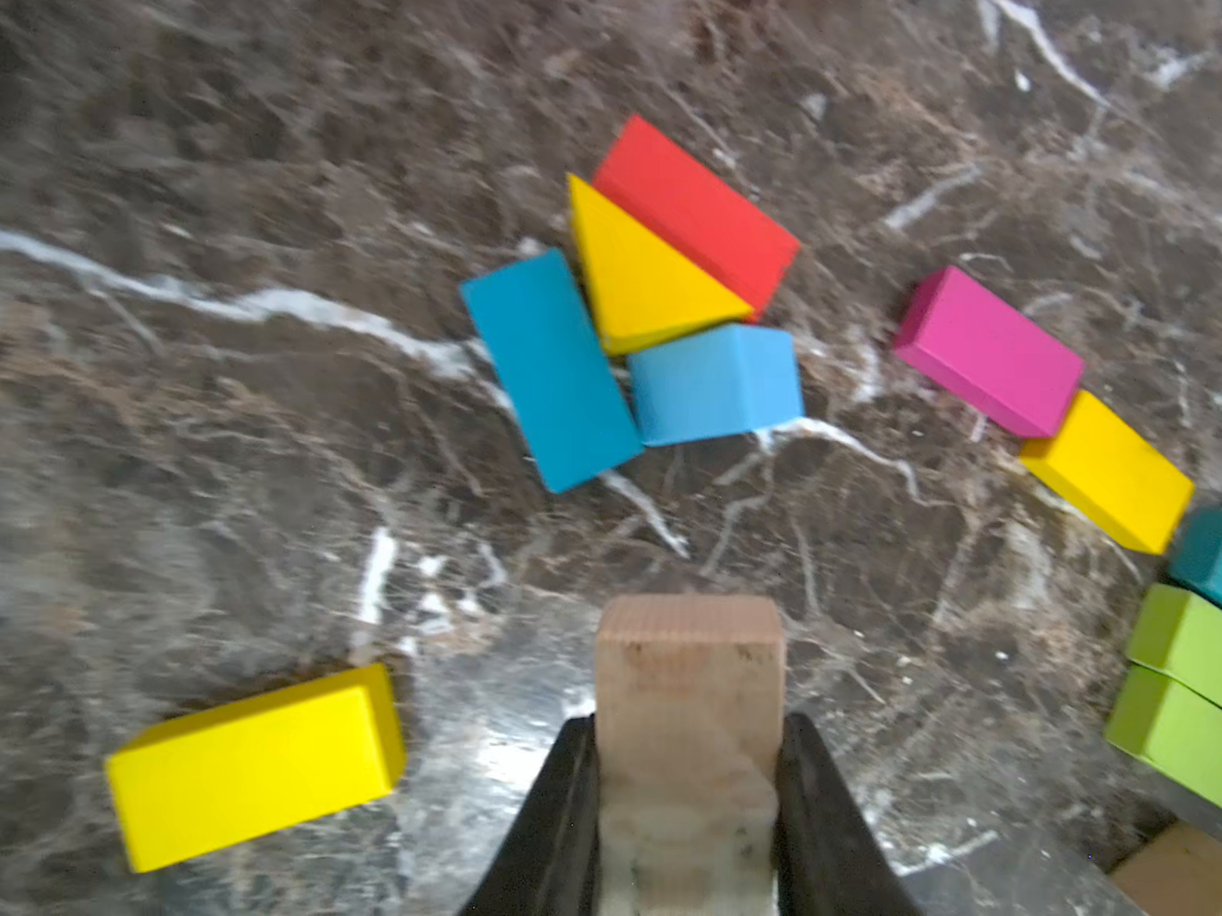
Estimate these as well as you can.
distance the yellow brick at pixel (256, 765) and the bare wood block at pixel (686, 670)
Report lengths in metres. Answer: ~0.132 m
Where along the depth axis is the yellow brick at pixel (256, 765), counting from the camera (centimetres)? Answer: Its depth is about 13.5 cm.
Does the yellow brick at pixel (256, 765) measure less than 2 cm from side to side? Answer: No.
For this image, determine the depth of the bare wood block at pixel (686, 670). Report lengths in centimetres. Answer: It's roughly 7.9 cm from the lens.
